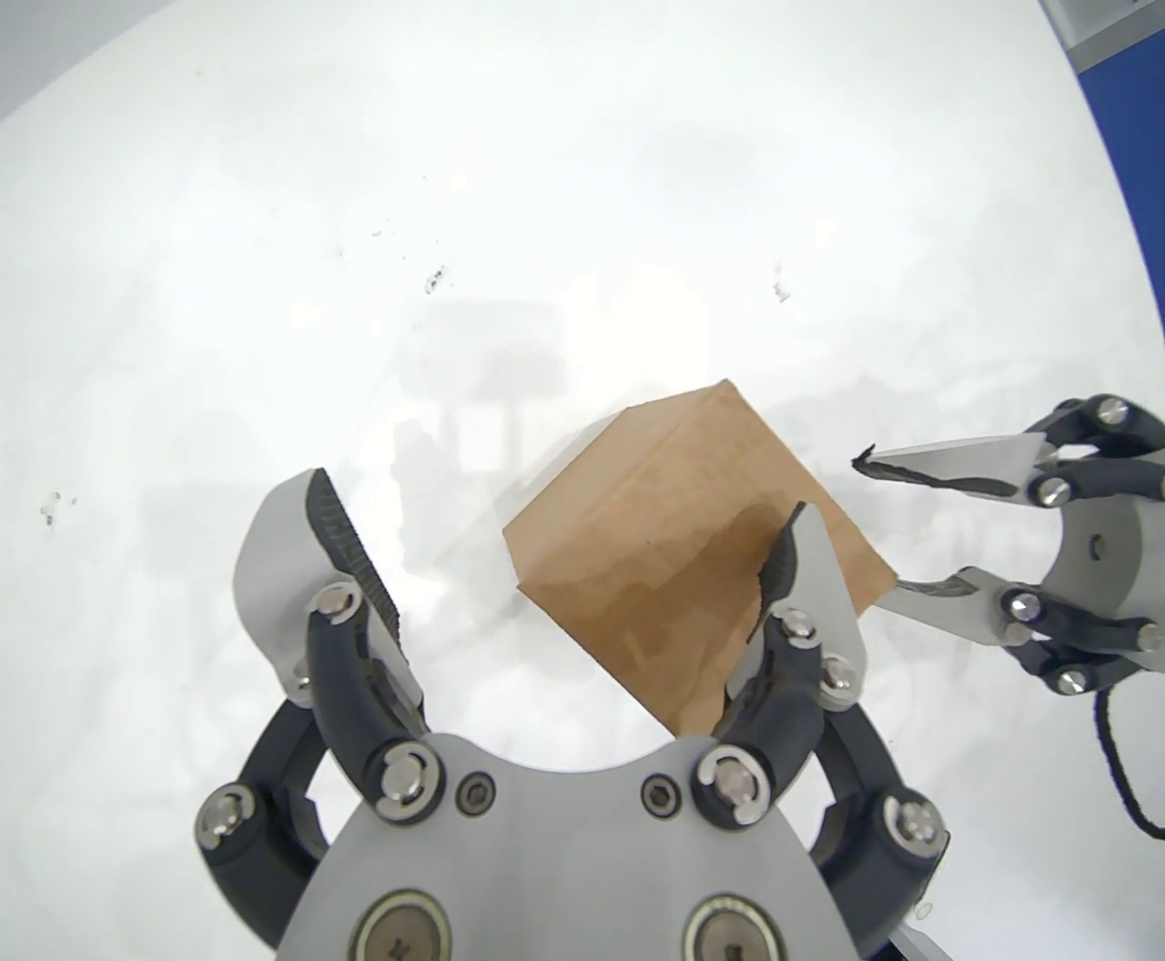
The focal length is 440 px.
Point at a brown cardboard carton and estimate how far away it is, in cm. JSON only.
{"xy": [644, 545], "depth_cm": 11.6}
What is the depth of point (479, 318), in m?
0.18
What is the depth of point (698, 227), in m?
0.20
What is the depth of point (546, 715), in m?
0.20
